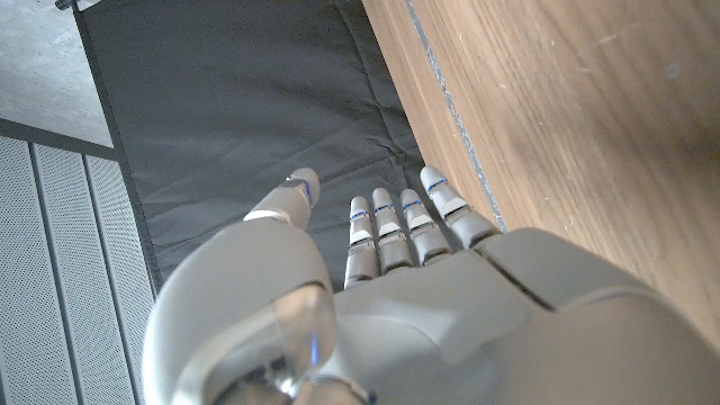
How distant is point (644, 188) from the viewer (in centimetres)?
11.2

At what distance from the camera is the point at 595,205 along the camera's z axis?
14.1 centimetres

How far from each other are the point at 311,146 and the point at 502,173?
0.479 meters

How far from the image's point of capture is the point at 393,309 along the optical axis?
61 millimetres

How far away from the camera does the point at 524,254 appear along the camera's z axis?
0.065 m

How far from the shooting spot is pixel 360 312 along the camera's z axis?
0.063m

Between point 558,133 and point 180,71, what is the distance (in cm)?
88.6

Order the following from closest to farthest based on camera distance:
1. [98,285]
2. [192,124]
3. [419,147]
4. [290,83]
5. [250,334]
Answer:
[250,334] < [419,147] < [290,83] < [192,124] < [98,285]

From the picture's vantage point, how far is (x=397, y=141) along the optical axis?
58.3 centimetres

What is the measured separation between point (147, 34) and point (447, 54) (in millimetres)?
899

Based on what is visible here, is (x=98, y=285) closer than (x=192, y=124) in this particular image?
No

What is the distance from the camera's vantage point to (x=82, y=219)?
1.188 meters

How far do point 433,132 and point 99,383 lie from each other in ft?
4.993

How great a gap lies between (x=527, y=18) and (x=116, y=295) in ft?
5.492

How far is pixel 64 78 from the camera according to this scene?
1006 mm

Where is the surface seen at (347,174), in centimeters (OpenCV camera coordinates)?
(-1.8, -7.7, 60.8)

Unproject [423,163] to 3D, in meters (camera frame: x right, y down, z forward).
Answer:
(0.157, -0.096, 0.571)

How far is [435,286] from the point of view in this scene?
0.064 meters

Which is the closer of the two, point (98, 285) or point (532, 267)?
point (532, 267)

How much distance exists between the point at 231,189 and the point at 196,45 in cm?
38.3

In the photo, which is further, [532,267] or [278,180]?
[278,180]

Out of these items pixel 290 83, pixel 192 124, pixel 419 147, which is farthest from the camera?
pixel 192 124

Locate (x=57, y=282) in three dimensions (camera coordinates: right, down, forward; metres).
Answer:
(-1.231, 0.281, 1.039)
